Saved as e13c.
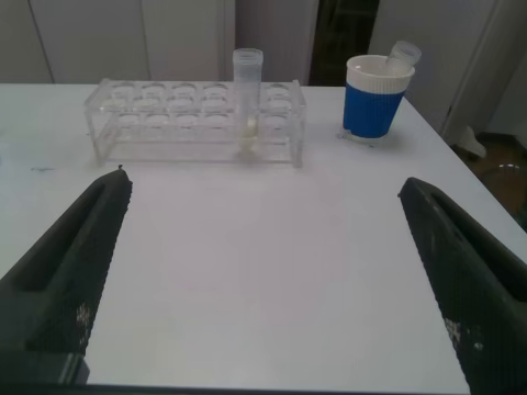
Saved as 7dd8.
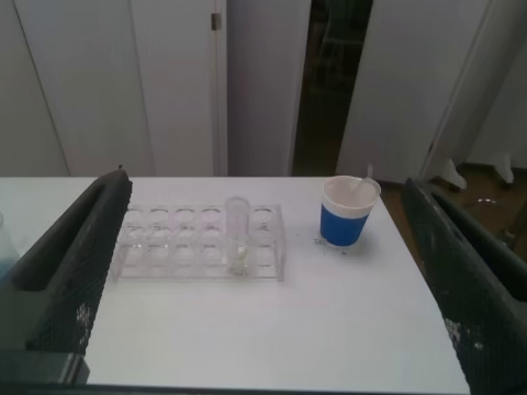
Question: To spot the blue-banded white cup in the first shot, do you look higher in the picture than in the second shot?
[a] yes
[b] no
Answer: [a] yes

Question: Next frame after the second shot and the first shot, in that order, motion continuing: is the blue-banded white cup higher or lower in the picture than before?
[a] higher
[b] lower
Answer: [a] higher

